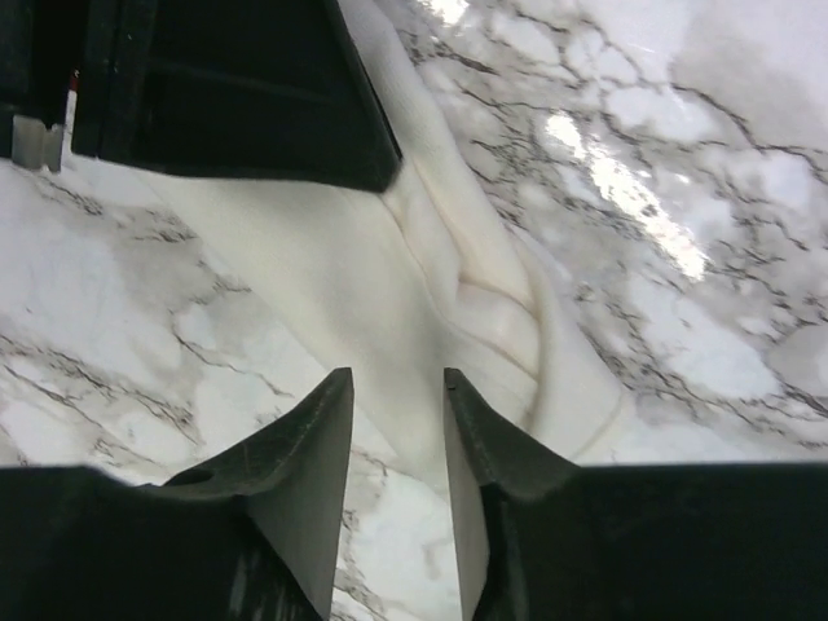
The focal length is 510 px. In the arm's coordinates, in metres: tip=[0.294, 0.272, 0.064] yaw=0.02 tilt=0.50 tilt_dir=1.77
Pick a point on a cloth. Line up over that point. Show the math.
Cloth: pixel (401, 285)
Spot straight below the gripper: (411, 326)
Error right in the picture ≈ -0.004 m
Error up in the picture ≈ 0.015 m
Picture right, in the arm's axes = (cos(yaw), sin(yaw)) = (cos(0.02), sin(0.02)) = (1.000, 0.020)
Picture up, in the arm's axes = (-sin(yaw), cos(yaw)) = (-0.020, 1.000)
Move = error right × picture right + error up × picture up = -0.004 × (1.000, 0.020) + 0.015 × (-0.020, 1.000) = (-0.004, 0.015) m
Target = tip + move = (0.294, 0.272) + (-0.004, 0.015) = (0.290, 0.287) m
Distance to move = √((-0.004)² + 0.015²) = 0.016 m
Lined up to begin with (within 0.02 m)? 0.016 < 0.02, so yes
